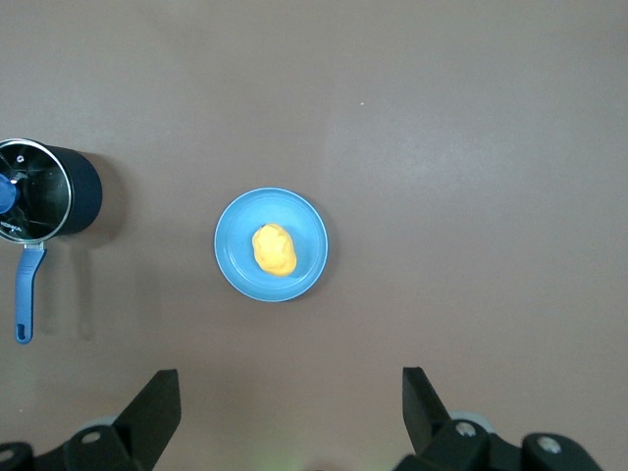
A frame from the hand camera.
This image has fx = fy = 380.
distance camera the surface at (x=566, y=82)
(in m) 0.598 m
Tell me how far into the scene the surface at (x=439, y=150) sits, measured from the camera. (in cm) 63.0 cm
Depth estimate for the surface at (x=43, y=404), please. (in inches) 30.2 in
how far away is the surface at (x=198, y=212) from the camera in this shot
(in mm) 685 mm
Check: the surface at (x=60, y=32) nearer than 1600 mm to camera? Yes
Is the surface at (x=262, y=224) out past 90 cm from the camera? No
